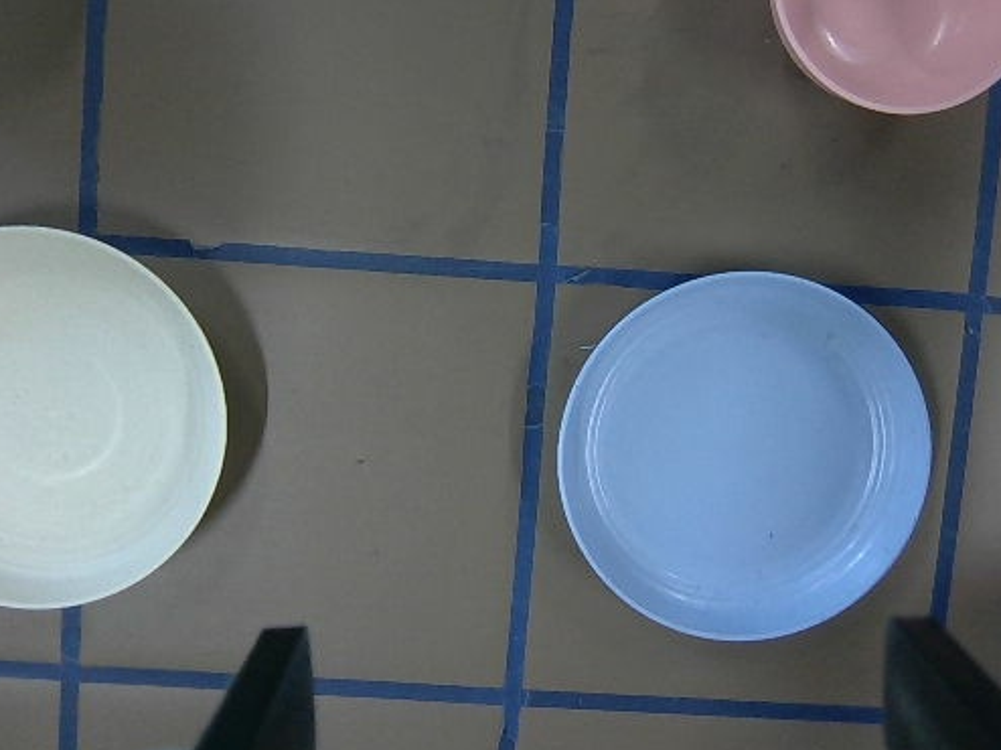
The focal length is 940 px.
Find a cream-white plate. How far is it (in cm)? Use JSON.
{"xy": [37, 416], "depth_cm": 50.3}
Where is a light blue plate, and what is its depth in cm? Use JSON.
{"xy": [742, 455], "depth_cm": 52.3}
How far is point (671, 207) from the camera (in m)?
0.512
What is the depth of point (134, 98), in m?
0.497
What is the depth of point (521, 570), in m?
0.528
